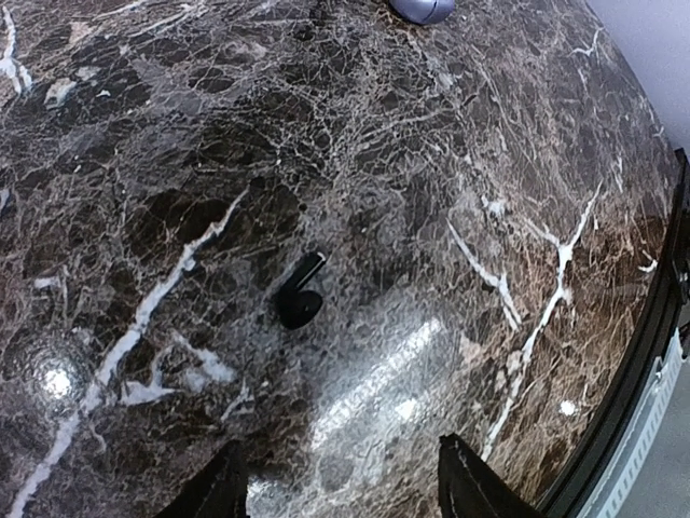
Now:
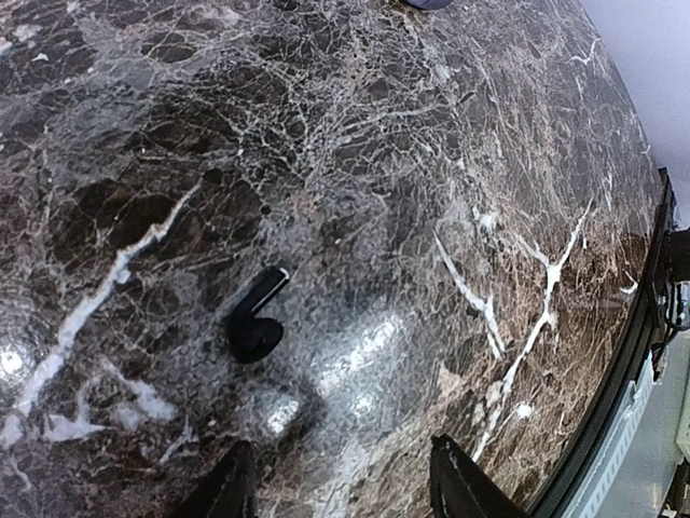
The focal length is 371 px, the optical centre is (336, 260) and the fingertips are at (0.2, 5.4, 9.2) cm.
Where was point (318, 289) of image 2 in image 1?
[350, 270]
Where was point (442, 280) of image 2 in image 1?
[457, 260]
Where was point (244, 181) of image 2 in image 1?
[283, 185]
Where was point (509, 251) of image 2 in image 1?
[519, 234]
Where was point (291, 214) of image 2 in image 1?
[324, 209]
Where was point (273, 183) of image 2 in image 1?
[307, 186]
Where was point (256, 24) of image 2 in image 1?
[280, 54]
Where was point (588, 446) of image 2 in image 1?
[616, 419]
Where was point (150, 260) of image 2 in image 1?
[211, 251]
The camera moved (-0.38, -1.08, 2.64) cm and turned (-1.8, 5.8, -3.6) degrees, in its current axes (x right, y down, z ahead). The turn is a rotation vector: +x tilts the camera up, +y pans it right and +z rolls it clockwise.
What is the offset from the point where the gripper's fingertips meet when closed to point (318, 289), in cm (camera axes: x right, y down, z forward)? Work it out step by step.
Same point in image 1: (350, 270)
Lens distortion: small
With the camera's turn undone = (350, 270) rotated by (1.8, -5.8, 3.6) degrees = (312, 258)
Parallax in y = 258 - 289 = -31 px
Pixels from centre = 258 - 260 = -2 px
Depth = (focal length * move down - pixels from centre * move ahead) / parallax = (371 * (-1.08) - (-2) * 2.64) / (-31) = (-400.68 - (-5.28)) / (-31) = -395.4 / (-31) = 12.8 cm
Right of the camera = (x - centre x) * depth / focal length = (318 - 336) * 12.8 / 371 = -0.6 cm
Down from the camera = (y - centre y) * depth / focal length = (289 - 260) * 12.8 / 371 = 1.0 cm
From the fingertips = (right, down, depth) - fingertips = (-0.6, 1.0, 12.8) - (0.2, 5.4, 9.2) = (-0.8, -4.4, 3.6) cm
Between the fingers? no
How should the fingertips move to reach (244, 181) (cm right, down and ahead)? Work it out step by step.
Same point in image 1: (283, 185)
Lens distortion: small
With the camera's turn undone = (283, 185) rotated by (1.8, -5.8, 3.6) degrees = (249, 167)
Parallax in y = 167 - 181 = -14 px
Pixels from centre = 167 - 260 = -93 px
Depth = (focal length * move down - pixels from centre * move ahead) / parallax = (371 * (-1.08) - (-93) * 2.64) / (-14) = (-400.68 - (-245.52)) / (-14) = -155.16 / (-14) = 11.1 cm
Right of the camera ~ -2.9 cm
Down from the camera ~ -2.4 cm
From the fingertips = (right, down, depth) - fingertips = (-2.9, -2.4, 11.1) - (0.2, 5.4, 9.2) = (-3.1, -7.8, 1.9) cm
Between the fingers? no
